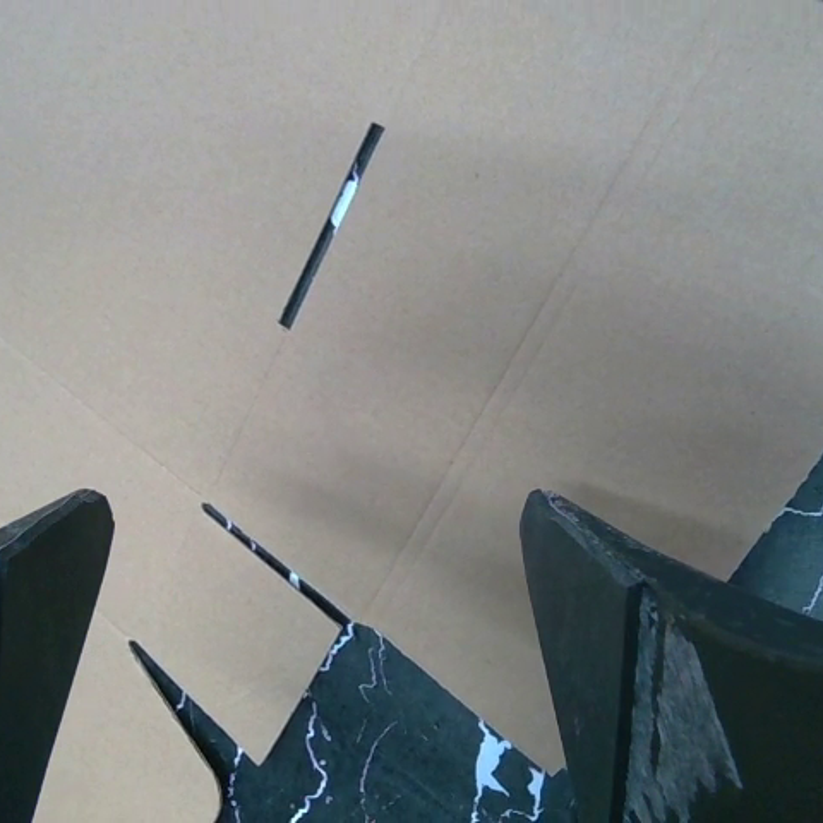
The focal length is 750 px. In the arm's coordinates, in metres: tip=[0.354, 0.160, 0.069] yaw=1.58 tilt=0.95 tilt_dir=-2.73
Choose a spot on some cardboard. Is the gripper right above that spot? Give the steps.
Cardboard: at (672, 180)
Where the gripper would land: (414, 479)
Offset right in the image ≈ 0.063 m
Offset up in the image ≈ 0.069 m
Image right, in the arm's axes = (cos(yaw), sin(yaw)) = (cos(1.58), sin(1.58)) = (-0.009, 1.000)
Image up, in the arm's axes = (-sin(yaw), cos(yaw)) = (-1.000, -0.009)
Move = offset right × image right + offset up × image up = 0.063 × (-0.009, 1.000) + 0.069 × (-1.000, -0.009) = (-0.070, 0.062) m
Target = tip + move = (0.354, 0.160) + (-0.070, 0.062) = (0.284, 0.222) m
Length of the move = √((-0.070)² + 0.062²) = 0.094 m
Lined up (within 0.02 m)? 0.094 ≥ 0.02, so no
